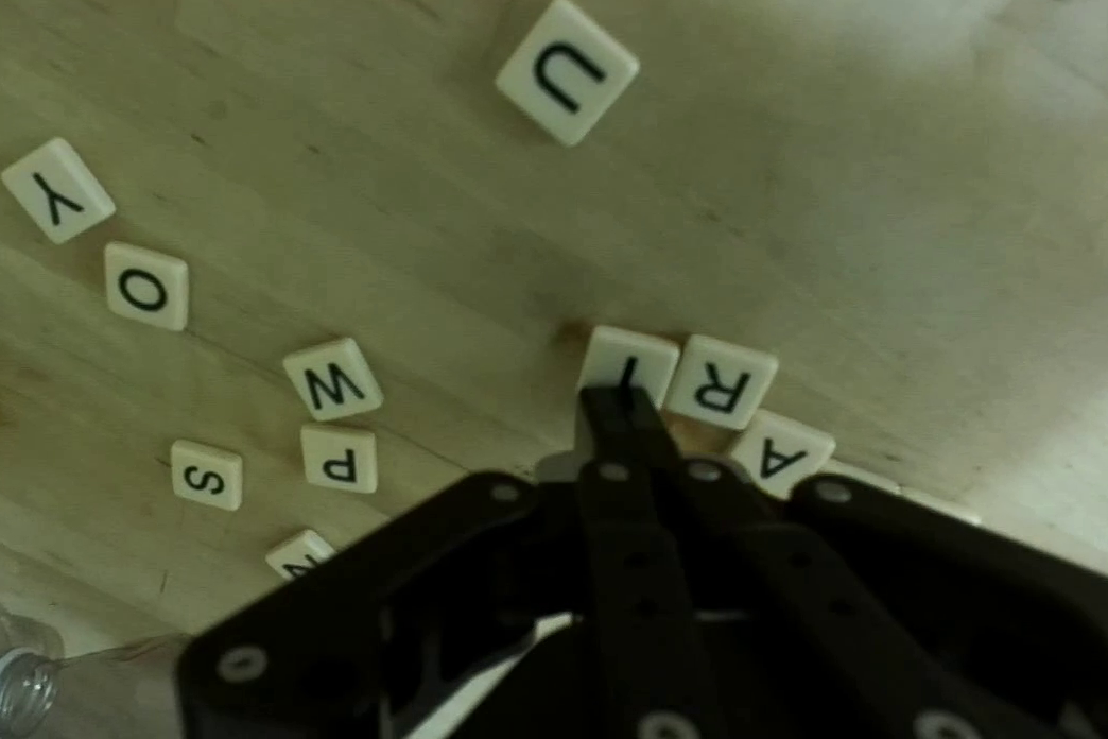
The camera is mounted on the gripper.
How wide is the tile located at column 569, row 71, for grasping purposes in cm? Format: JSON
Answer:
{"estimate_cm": 1.9}
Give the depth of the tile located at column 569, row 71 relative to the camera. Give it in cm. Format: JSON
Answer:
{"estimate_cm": 13.5}
